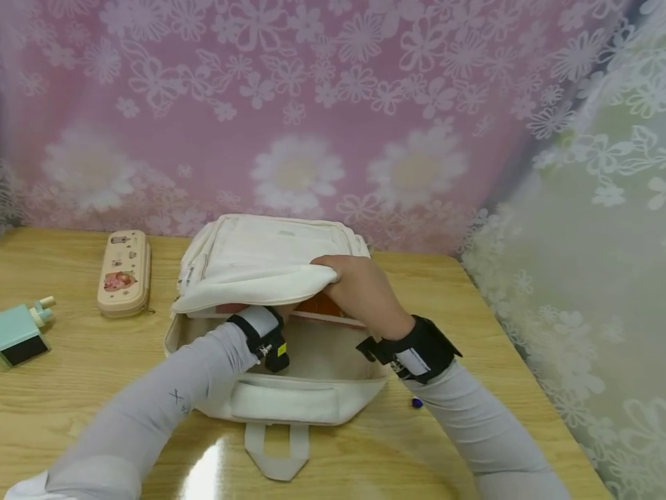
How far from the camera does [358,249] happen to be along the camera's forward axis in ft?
2.208

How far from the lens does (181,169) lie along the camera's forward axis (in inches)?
23.40

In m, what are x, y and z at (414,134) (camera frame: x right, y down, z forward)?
(0.140, -0.224, 0.614)

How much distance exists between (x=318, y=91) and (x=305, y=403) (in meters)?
0.510

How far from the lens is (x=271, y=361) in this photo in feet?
1.495

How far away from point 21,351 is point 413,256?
2.514 feet

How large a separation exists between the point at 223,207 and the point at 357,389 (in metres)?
0.467

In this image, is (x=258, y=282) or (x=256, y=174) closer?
(x=258, y=282)

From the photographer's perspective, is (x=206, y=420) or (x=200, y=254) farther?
(x=200, y=254)

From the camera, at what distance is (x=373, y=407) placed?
1.653 feet

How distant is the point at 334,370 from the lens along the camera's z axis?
519 millimetres

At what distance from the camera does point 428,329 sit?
35.9 cm

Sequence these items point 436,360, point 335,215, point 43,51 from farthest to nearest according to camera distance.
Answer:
point 335,215, point 43,51, point 436,360

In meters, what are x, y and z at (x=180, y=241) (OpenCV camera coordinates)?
(-0.331, -0.021, 0.688)

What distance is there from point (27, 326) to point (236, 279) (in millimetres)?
333

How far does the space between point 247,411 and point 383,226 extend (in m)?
0.512

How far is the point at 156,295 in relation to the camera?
22.64 inches

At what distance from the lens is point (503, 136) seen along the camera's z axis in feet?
2.087

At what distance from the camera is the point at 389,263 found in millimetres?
788

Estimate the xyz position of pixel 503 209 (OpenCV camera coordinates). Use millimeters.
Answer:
(329, -88, 713)

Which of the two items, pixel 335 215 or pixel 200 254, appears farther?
pixel 335 215

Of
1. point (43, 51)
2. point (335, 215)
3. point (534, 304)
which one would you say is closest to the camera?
point (43, 51)

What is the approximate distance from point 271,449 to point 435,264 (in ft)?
1.859
